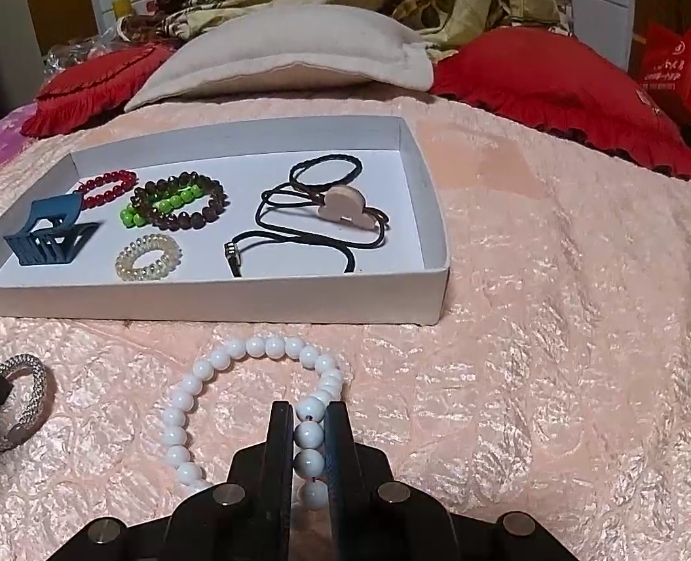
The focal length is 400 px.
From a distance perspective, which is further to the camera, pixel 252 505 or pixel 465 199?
pixel 465 199

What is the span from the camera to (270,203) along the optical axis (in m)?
0.272

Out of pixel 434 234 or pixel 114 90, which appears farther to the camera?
pixel 114 90

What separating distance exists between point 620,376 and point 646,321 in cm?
5.4

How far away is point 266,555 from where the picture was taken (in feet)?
0.200

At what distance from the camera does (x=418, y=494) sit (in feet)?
0.246

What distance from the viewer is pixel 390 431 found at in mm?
151

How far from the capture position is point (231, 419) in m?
0.155

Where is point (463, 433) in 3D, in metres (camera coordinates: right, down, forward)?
(0.048, 0.059, 0.148)

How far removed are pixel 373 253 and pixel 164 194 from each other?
6.63 inches

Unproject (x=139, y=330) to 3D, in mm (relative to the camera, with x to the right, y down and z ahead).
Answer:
(-109, 25, 194)

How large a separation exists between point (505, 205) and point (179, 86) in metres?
0.455

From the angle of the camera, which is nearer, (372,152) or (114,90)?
(372,152)

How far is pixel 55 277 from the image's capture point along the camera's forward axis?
0.229m

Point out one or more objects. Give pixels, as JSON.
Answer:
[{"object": "white bead bracelet", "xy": [257, 410]}]

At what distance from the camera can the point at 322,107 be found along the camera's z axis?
1.464ft

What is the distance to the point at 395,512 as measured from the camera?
7.1 cm

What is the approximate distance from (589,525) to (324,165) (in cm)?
30.1
